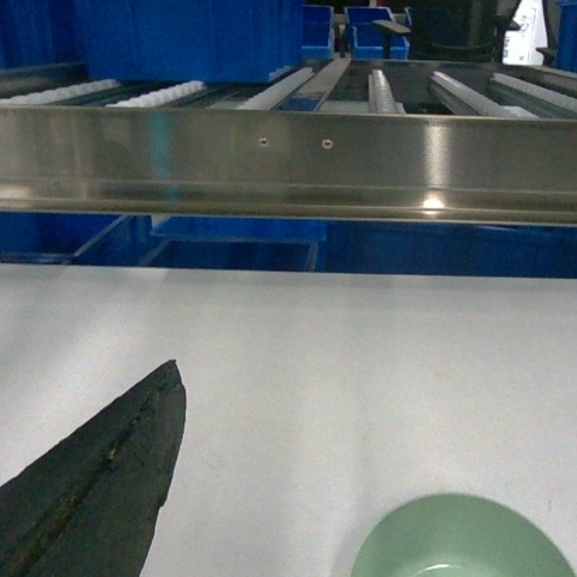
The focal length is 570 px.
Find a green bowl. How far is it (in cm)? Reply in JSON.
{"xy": [465, 546], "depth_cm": 33.8}
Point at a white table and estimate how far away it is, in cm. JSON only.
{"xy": [356, 373], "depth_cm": 48.4}
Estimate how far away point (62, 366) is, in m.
0.475
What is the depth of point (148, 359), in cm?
48.5
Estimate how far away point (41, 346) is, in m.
0.496
